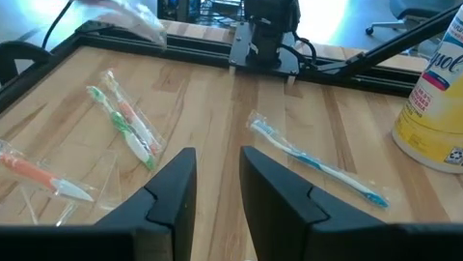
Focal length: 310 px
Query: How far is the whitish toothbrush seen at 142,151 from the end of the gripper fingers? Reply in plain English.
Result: Something like 30 centimeters.
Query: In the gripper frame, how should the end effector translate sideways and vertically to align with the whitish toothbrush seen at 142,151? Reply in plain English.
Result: Go 7 centimeters left and 14 centimeters down.
